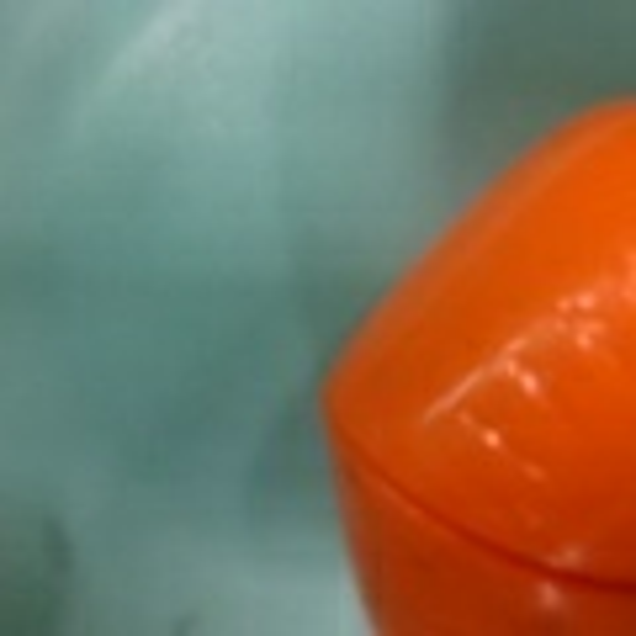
Question: In this image, is the spot at (288, 278) over 120 millimeters away from the camera? Write 1 for yes and 0 for no.
Answer: 0

Question: In this image, is the spot at (92, 315) over 60 millimeters away from the camera? Write 1 for yes and 0 for no.
Answer: 1

Question: In this image, is the spot at (384, 129) over 60 millimeters away from the camera? Write 1 for yes and 0 for no.
Answer: 1

Question: In this image, is the spot at (257, 463) over 200 millimeters away from the camera? Write 1 for yes and 0 for no.
Answer: 0

Question: In this image, is the spot at (161, 416) over 60 millimeters away from the camera? Write 1 for yes and 0 for no.
Answer: 1

